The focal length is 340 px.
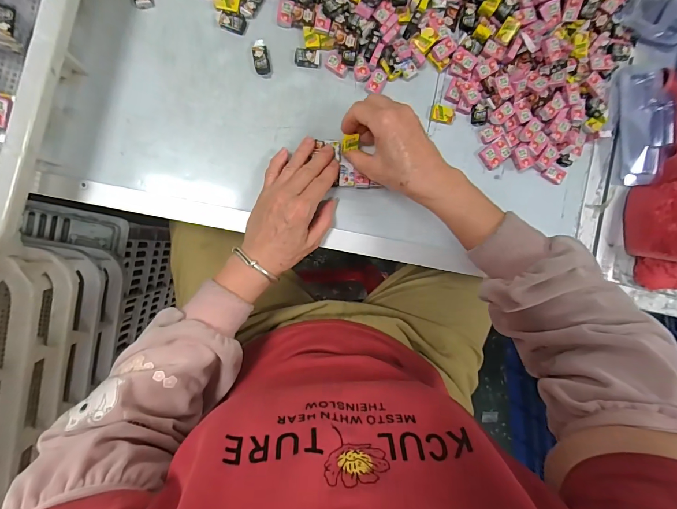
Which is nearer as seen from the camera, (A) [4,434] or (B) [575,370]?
(B) [575,370]

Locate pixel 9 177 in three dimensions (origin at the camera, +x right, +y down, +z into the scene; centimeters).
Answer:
(-29.0, -6.8, 29.8)

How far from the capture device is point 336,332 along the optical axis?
0.405m

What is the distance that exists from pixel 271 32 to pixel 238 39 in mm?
38

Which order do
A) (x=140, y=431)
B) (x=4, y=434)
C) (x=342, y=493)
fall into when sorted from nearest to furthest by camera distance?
(x=342, y=493) → (x=140, y=431) → (x=4, y=434)

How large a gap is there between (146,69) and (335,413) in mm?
402

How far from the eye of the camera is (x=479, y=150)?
410 mm

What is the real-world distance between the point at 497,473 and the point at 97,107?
49.3 centimetres

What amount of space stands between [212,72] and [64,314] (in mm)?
338

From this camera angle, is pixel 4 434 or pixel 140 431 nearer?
pixel 140 431

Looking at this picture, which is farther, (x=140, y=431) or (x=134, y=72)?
(x=134, y=72)

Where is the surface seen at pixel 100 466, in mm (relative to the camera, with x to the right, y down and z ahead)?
(-164, 146, 232)

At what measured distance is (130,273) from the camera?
63.8 centimetres

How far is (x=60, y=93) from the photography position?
1.192ft

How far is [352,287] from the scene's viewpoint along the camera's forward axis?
3.434 feet

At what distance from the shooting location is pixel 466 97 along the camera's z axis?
1.289 ft

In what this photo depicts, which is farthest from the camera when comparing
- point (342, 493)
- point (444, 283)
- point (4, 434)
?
point (444, 283)

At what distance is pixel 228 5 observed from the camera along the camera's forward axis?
372mm

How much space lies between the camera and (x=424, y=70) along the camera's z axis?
40.4 cm

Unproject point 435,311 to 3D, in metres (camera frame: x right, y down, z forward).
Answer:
(0.154, 0.090, 0.533)

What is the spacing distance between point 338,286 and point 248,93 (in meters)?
0.726

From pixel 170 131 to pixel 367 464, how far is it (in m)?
0.376

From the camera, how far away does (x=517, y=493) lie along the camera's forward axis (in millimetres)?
190
